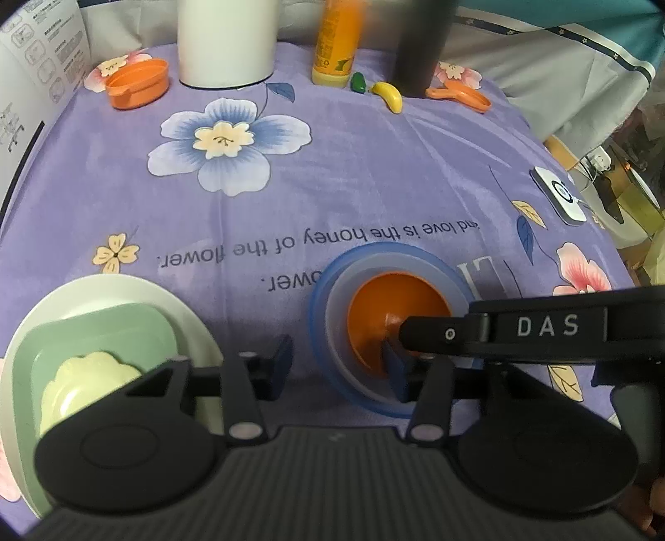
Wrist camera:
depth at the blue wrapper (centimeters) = not found
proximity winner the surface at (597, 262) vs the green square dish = green square dish
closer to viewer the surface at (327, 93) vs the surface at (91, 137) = surface at (91, 137)
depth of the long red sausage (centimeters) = not found
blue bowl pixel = (332, 326)
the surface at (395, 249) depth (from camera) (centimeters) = 17.5
